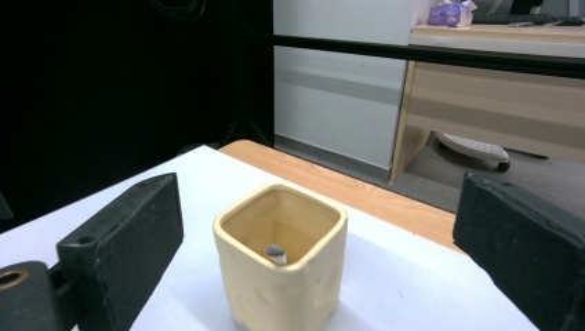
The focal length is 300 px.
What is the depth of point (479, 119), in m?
1.190
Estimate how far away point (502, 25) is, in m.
1.158
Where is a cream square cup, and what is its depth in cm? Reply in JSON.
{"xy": [283, 297], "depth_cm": 19.3}
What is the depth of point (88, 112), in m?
1.213
